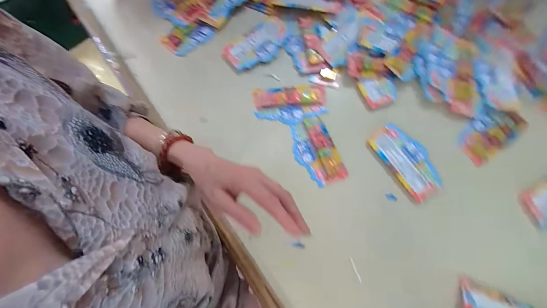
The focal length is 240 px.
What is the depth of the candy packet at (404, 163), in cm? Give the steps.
Opposite edges: (381, 127), (434, 192)
True size ~ 15.9 cm
Size in the image = sqrt((434 - 381)**2 + (192 - 127)**2) = 84 px
Depth = focal length * true size / size in the image = 240 * 15.9 / 84 = 45.4 cm
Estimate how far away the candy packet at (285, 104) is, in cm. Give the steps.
Opposite edges: (252, 103), (325, 97)
True size ~ 14.7 cm
Size in the image = sqrt((325 - 252)**2 + (103 - 97)**2) = 73 px
Depth = focal length * true size / size in the image = 240 * 14.7 / 73 = 48.3 cm
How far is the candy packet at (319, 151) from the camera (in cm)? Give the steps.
Opposite edges: (300, 122), (330, 183)
True size ~ 12.9 cm
Size in the image = sqrt((330 - 300)**2 + (183 - 122)**2) = 68 px
Depth = focal length * true size / size in the image = 240 * 12.9 / 68 = 45.5 cm
